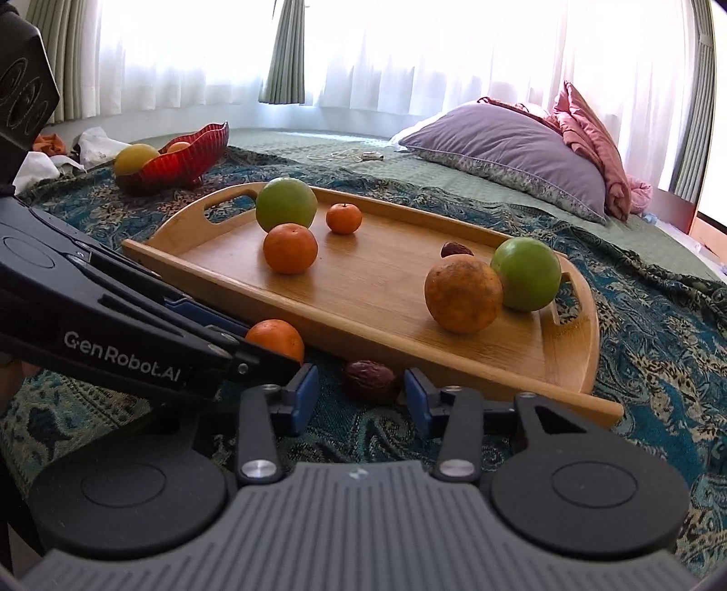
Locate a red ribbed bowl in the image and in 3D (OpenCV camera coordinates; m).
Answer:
(182, 155), at (-0.248, -0.189, 0.405)

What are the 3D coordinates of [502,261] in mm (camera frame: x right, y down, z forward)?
(105, -21, 232)

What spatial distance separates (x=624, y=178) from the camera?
73.9 cm

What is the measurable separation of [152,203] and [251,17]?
1.563 meters

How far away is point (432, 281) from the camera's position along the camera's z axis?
0.671 ft

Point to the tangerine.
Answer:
(275,339)

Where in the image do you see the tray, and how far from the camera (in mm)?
(386,282), 259 mm

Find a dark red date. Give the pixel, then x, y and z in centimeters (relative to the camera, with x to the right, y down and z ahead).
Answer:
[370,380], at (0.6, 4.3, 15.8)

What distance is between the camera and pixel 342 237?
0.325 meters

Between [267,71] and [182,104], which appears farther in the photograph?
[267,71]

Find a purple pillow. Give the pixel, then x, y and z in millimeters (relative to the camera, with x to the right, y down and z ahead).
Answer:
(509, 150), at (419, -386, 820)

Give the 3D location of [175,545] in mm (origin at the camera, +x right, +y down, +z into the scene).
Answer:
(-28, 39, 35)

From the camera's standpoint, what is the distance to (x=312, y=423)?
0.486 ft

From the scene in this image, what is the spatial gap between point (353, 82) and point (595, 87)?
1.234 meters

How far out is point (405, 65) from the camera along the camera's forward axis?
1.408 m

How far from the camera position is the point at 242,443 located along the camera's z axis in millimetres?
65

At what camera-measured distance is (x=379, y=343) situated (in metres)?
0.168

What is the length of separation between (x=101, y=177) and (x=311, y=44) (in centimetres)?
147.4

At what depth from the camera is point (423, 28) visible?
128.0 centimetres

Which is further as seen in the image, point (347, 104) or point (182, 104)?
point (347, 104)

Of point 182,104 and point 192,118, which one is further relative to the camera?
point 192,118

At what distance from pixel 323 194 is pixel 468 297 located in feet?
0.909
